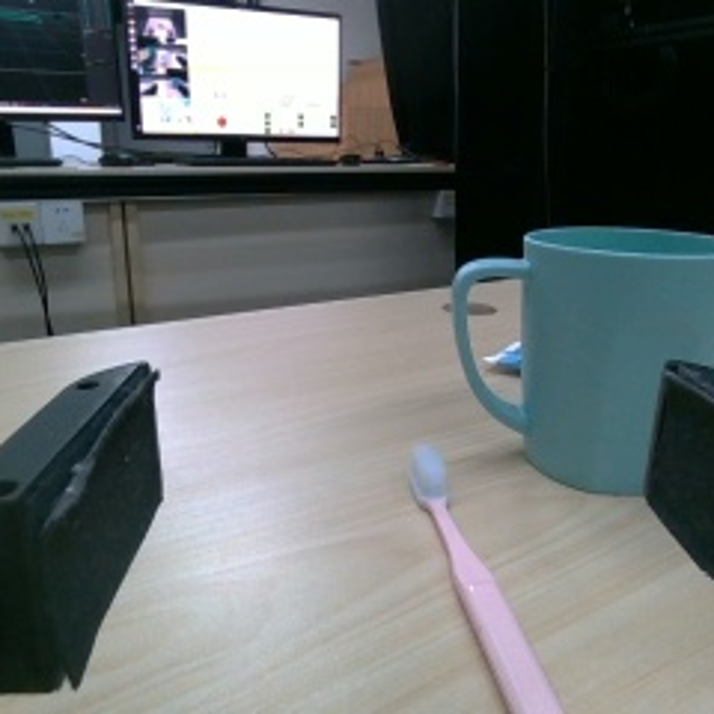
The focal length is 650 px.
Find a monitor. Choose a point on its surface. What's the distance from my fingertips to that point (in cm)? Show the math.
Where the fingertips would meet: at (394, 400), depth ≈ 11.4 cm
Monitor: at (236, 66), depth ≈ 171.8 cm
Forward = object depth - fingertip depth = 171.8 - 11.4 = 160.4 cm
Right of the fingertips ≈ -28.6 cm
Down from the fingertips ≈ -78.4 cm
Distance = √(forward² + right² + down²) = √(160.4² + (-28.6)² + (-78.4)²) = 180.8 cm
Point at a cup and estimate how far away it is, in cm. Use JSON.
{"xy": [635, 290], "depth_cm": 23.1}
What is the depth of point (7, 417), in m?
0.34
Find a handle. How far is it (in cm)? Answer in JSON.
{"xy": [486, 269], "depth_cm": 26.6}
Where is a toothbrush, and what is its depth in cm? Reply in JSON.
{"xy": [534, 685], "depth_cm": 17.0}
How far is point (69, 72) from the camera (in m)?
1.57
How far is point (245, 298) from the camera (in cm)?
163.8
